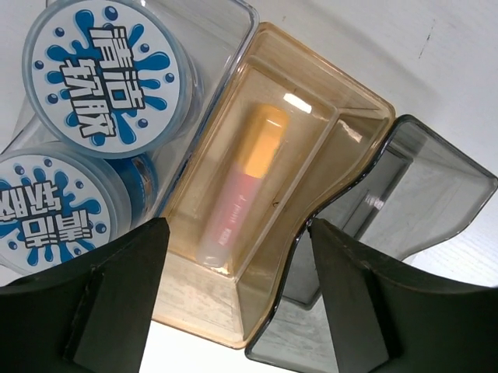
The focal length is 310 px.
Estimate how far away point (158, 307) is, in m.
0.172
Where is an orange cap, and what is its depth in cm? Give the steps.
Location: (267, 123)
Opposite edges: (246, 173), (274, 106)
Size in the image = √((274 − 246)² + (173 − 106)²) = 73 px
True size ≈ 4.9 cm
Distance from the camera = focal length × true size / size in the image = 310 × 4.9 / 73 = 20.8 cm
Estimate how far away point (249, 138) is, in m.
0.202
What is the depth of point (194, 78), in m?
0.143
